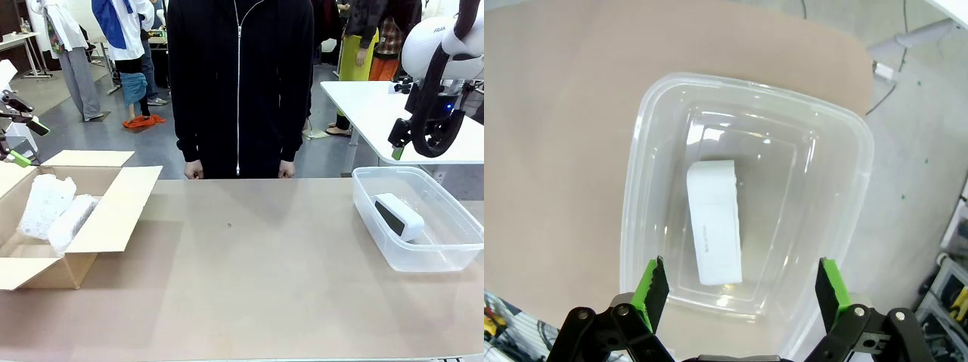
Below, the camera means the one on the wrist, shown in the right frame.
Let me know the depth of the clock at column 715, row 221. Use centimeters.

Its depth is about 27.4 cm.

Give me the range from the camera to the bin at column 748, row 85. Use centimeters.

Around 20.5 cm.

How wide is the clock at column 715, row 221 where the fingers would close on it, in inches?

That'd be about 1.9 in.

